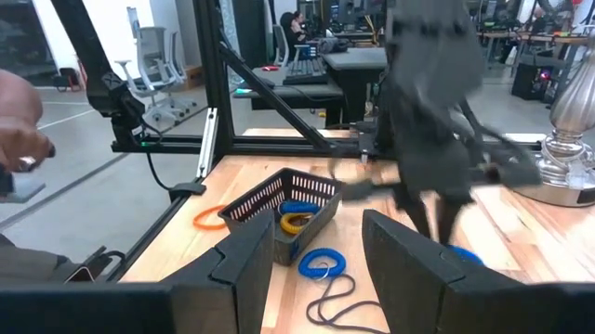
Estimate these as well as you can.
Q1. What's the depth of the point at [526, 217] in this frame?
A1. 44.0 centimetres

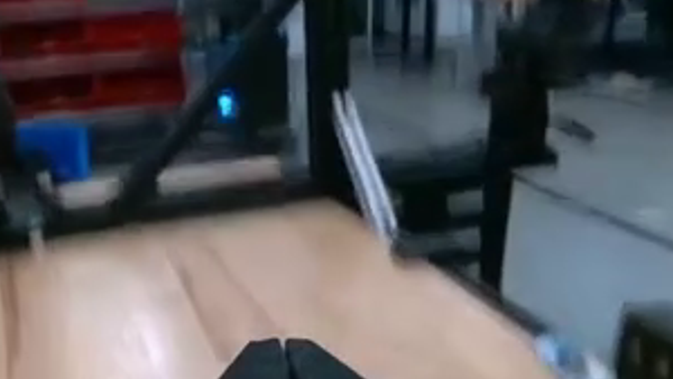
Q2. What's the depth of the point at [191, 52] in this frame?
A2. 384.0 centimetres

